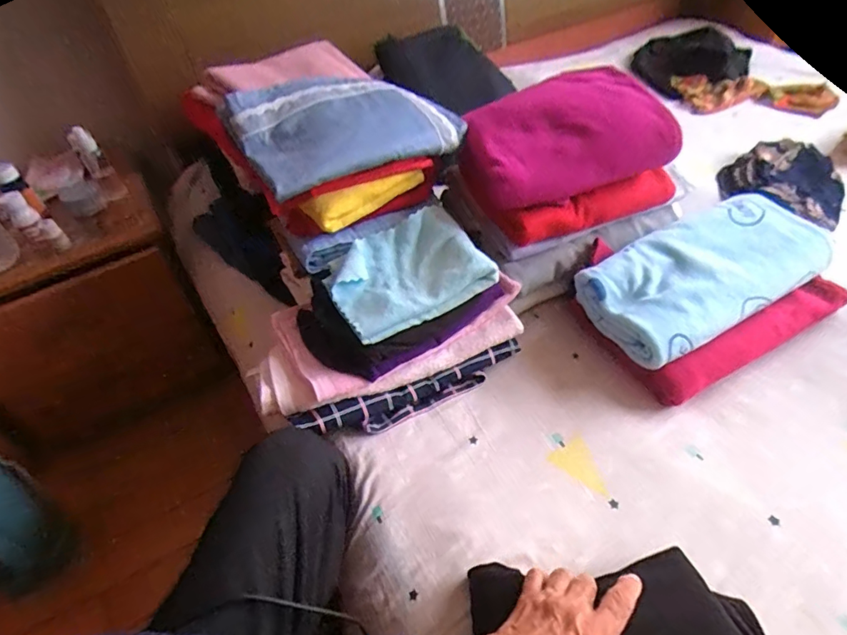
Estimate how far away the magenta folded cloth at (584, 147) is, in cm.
70.5
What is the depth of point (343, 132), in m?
0.66
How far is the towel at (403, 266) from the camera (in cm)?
66.8
